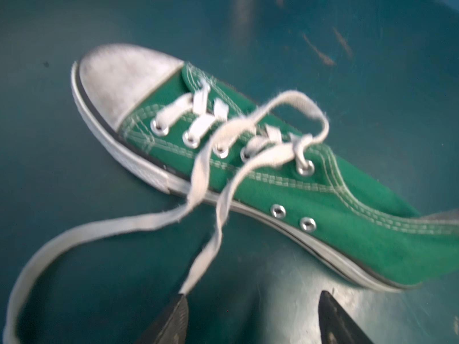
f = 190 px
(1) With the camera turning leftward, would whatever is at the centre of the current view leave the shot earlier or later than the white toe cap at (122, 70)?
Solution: Earlier.
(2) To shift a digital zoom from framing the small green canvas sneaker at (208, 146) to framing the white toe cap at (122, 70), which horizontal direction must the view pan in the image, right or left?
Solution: Left.
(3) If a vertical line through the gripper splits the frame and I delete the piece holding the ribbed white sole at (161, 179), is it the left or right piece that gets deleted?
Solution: Left.
